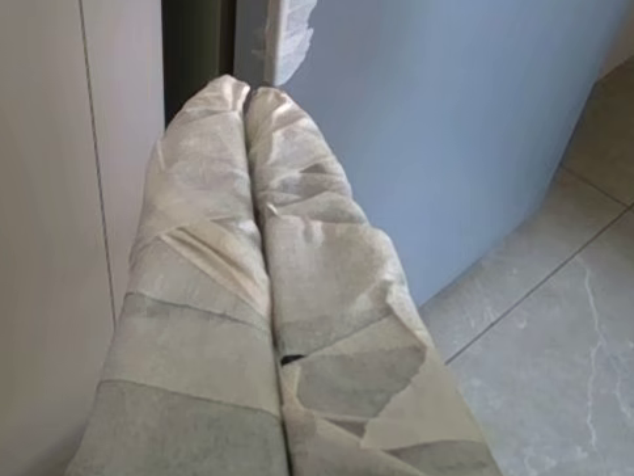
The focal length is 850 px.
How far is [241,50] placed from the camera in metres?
0.63

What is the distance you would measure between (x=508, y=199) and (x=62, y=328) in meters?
0.66

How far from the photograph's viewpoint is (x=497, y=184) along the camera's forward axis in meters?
1.12

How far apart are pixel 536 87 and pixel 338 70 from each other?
0.41 meters

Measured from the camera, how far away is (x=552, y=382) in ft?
3.96

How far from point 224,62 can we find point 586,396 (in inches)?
29.72

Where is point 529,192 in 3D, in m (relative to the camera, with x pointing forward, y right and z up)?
(1.253, 0.280, 0.067)

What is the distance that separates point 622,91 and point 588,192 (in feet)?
0.90

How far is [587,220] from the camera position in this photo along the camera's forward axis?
1.40 metres

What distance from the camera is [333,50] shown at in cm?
65.2

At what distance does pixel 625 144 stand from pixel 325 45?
39.78 inches

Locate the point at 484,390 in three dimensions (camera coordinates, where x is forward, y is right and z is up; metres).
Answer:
(1.185, 0.203, -0.190)

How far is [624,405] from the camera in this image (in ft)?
3.94

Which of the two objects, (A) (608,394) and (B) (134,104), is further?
(A) (608,394)

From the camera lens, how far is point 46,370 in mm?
795

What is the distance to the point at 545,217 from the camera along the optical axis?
4.584ft

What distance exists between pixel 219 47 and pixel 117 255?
0.692 ft

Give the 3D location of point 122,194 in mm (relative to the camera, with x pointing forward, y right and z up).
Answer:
(713, -165, 37)

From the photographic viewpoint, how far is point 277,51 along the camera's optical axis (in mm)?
602
